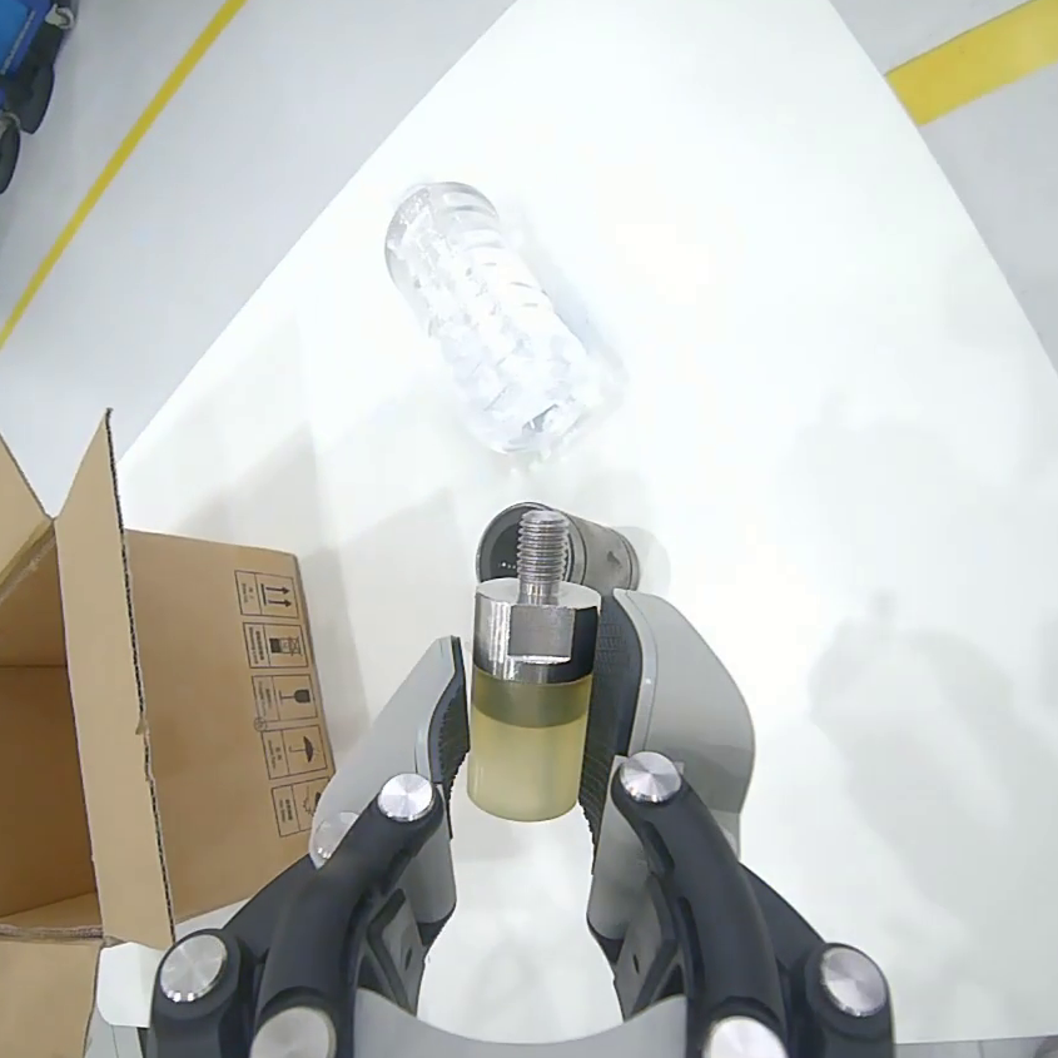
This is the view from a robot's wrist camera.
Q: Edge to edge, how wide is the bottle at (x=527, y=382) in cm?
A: ~6.2 centimeters
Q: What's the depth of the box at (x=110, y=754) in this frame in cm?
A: ~26.6 centimeters
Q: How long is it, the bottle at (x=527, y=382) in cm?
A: ~15.4 centimeters
